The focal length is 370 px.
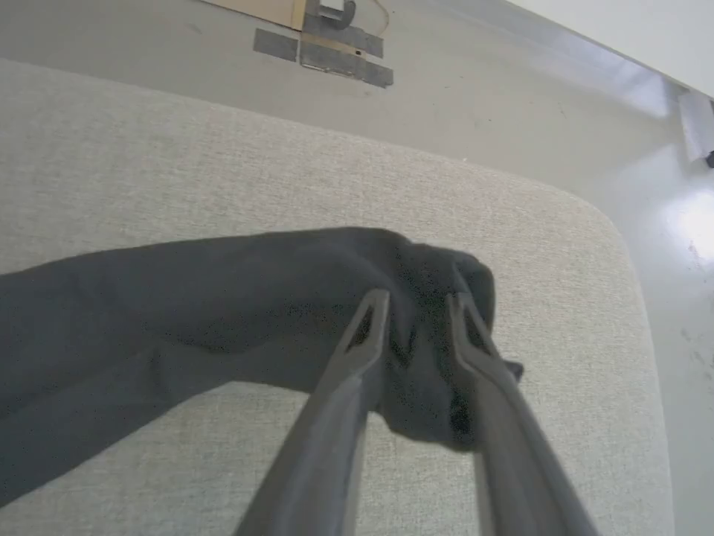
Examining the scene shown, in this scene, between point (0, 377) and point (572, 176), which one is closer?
point (0, 377)

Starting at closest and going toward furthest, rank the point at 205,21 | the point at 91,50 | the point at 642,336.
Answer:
1. the point at 642,336
2. the point at 91,50
3. the point at 205,21

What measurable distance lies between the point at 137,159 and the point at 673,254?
1.067m

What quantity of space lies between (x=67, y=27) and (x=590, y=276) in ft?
2.572

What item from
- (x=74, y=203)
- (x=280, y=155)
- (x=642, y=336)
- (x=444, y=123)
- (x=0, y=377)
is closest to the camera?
(x=0, y=377)

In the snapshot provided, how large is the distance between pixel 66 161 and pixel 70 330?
0.295ft

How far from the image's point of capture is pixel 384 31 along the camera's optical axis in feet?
2.426

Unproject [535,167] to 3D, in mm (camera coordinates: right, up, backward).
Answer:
(392, 222, -766)

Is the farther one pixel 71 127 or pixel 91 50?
pixel 91 50

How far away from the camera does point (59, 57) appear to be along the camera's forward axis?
0.564 metres

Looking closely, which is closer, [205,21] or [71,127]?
[71,127]

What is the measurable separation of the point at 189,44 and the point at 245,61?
0.285 feet

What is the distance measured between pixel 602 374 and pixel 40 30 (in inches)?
33.10

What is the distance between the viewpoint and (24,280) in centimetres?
16.6

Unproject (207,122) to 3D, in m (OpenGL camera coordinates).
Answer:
(-0.087, 0.086, -0.227)

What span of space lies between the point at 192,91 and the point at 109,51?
12.9cm

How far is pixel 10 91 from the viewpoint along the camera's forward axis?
0.203 m

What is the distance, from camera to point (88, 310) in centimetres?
16.6

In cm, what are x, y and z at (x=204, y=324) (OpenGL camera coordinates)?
(-6.7, -2.6, -17.4)

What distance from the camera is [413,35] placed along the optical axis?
759 mm

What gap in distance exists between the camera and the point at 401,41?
0.747 meters

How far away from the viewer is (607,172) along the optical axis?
2.683 feet

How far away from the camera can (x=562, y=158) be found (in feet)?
2.604
